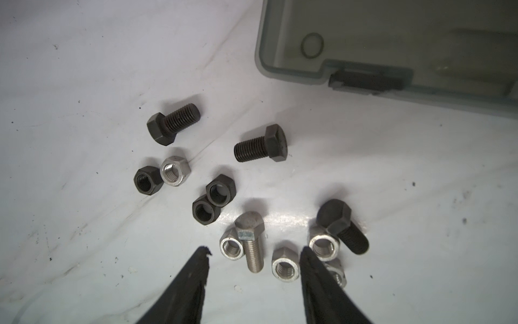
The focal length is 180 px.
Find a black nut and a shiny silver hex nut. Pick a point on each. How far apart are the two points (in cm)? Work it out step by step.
Black nut: at (220, 188), depth ≈ 16.8 cm
Shiny silver hex nut: at (231, 245), depth ≈ 17.4 cm
Gap in the image plane ≈ 5.3 cm
Depth gap = 17.4 - 16.8 = 0.6 cm
Total distance = √(gap in the image plane² + depth gap²) = √(5.3² + 0.6²) = 5.3 cm
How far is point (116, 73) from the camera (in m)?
0.172
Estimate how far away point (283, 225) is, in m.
0.165
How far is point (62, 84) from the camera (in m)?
0.190
